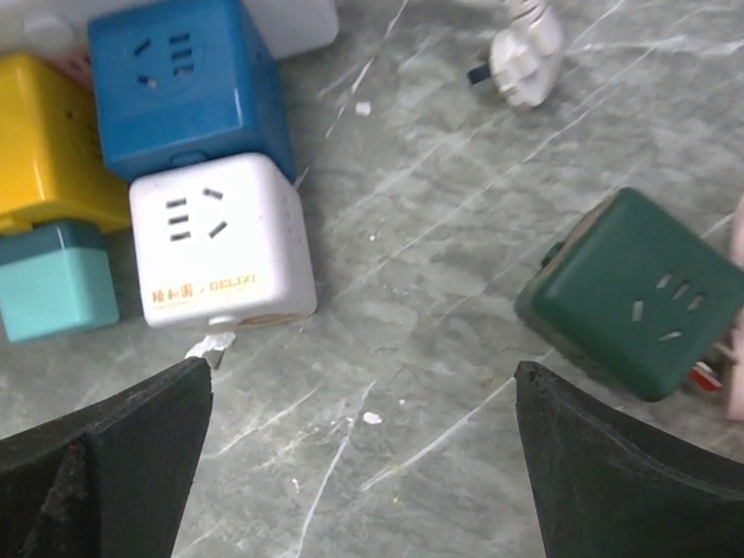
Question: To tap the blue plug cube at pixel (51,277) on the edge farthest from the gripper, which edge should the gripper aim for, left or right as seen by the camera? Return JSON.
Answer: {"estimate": "left"}

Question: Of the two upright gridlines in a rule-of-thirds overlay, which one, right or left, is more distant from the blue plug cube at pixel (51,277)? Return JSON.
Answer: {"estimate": "right"}

